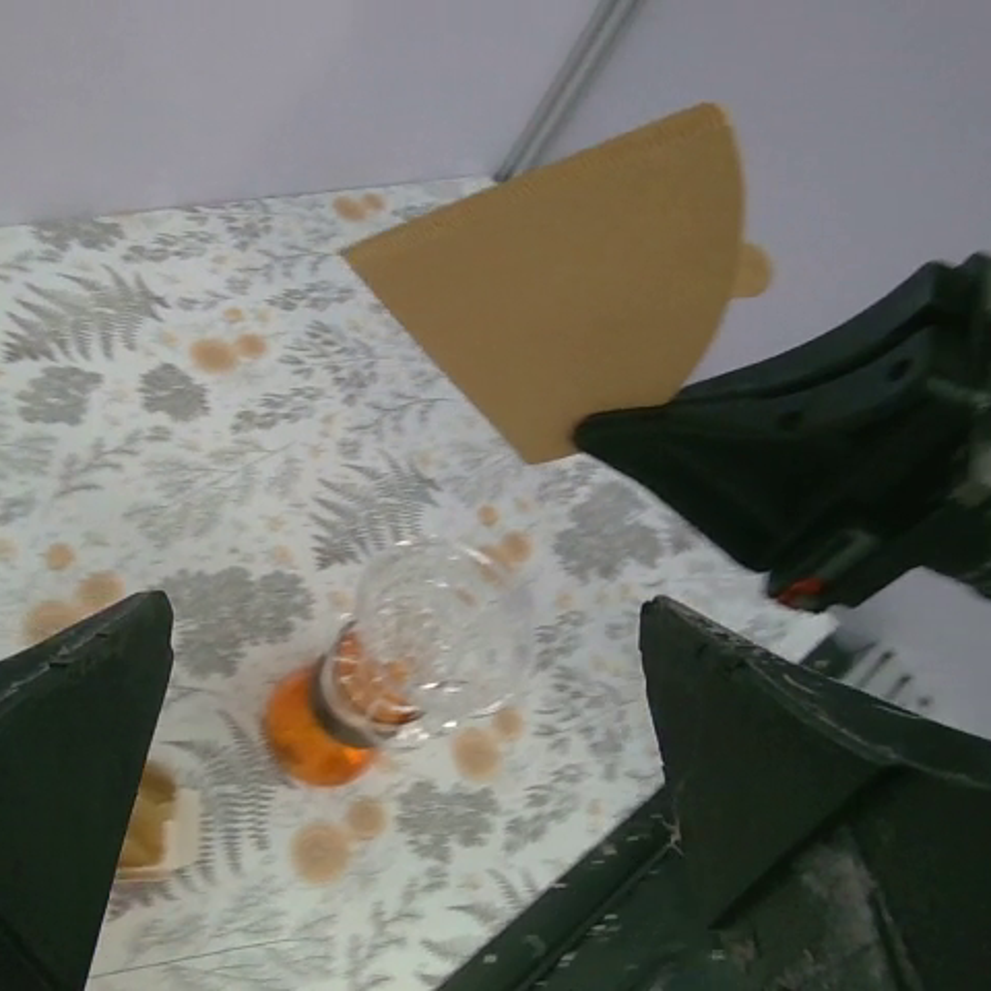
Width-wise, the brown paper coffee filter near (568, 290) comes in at 4 inches.
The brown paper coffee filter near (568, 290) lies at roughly 9 inches from the camera.
